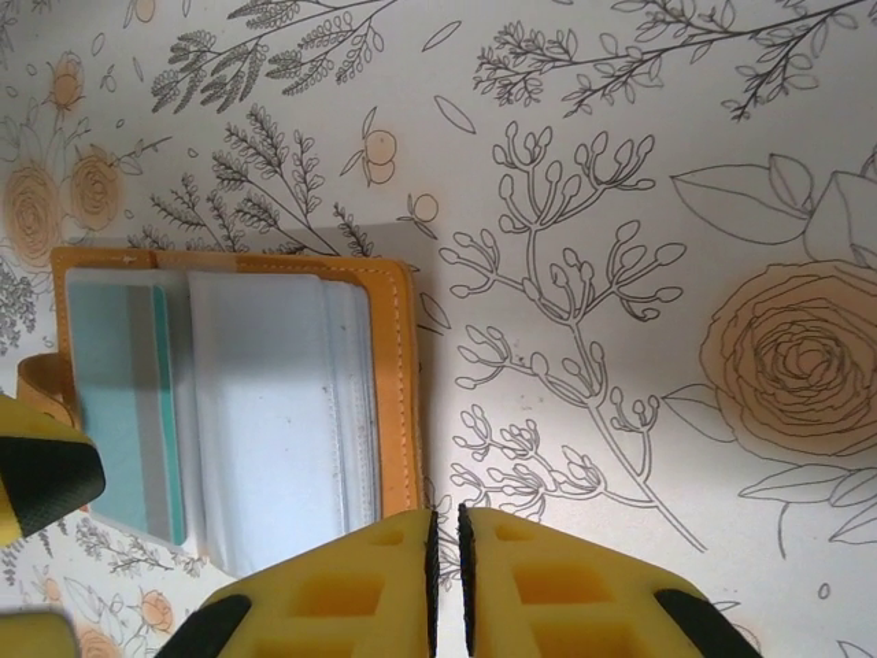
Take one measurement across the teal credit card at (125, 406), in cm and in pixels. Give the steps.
Actual size ≈ 8.6 cm
Opposite edges: (116, 284), (135, 529)
Size in the image = √((135 - 116)² + (529 - 284)²) = 246 px
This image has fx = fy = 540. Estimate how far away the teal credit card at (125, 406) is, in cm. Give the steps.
Depth = focal length × actual size / size in the image = 540 × 8.6 / 246 = 18.9 cm
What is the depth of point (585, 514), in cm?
12.6
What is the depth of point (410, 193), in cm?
13.5
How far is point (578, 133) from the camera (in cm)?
11.5
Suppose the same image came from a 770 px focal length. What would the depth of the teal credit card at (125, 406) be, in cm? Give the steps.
Depth = focal length × actual size / size in the image = 770 × 8.6 / 246 = 26.9 cm
